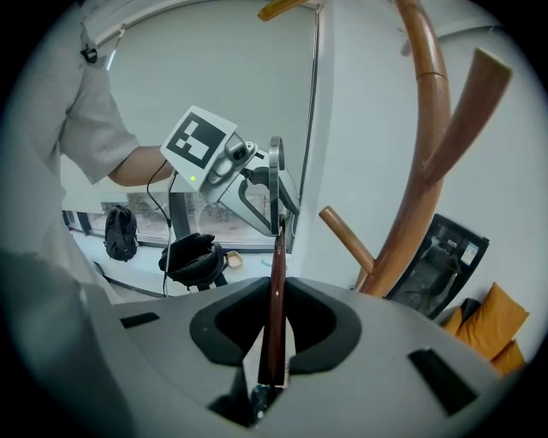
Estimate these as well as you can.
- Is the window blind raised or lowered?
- Mostly lowered
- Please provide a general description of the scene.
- A person in a light-coloured short-sleeved top holds a white device bearing a black-and-white square marker in a bright indoor room. A wooden stand with pegs rises on the right, and dark bags rest near the window on the left. A thin brown object extends between the dark jaws in the foreground.
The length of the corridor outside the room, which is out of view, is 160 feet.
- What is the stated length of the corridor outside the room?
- 160 feet
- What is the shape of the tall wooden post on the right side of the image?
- It is a long, rounded, slightly curved pole with shorter pegs branching from it.
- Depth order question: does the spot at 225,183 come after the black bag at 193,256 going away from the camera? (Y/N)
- N
